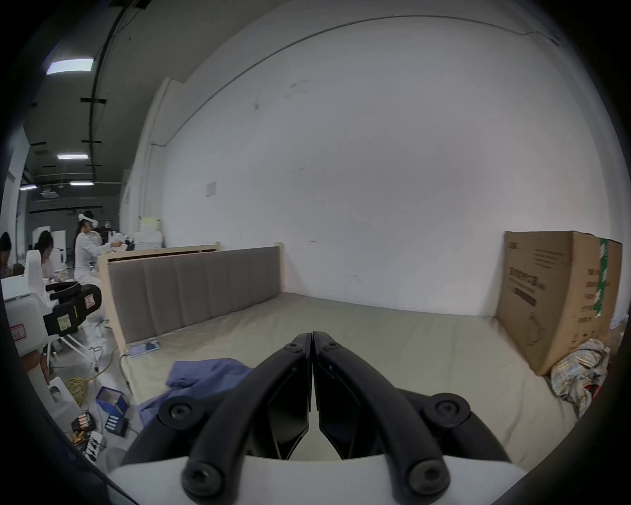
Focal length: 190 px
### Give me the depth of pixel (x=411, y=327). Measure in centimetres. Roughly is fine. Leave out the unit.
78

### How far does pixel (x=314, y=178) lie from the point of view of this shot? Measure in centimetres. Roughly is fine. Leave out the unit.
126

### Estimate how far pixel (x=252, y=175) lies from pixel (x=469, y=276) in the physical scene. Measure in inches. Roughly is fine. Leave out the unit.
72

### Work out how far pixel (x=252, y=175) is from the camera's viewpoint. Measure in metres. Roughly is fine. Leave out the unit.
1.55

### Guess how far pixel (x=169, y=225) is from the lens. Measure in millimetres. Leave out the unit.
2672

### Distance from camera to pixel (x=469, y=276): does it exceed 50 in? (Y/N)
N

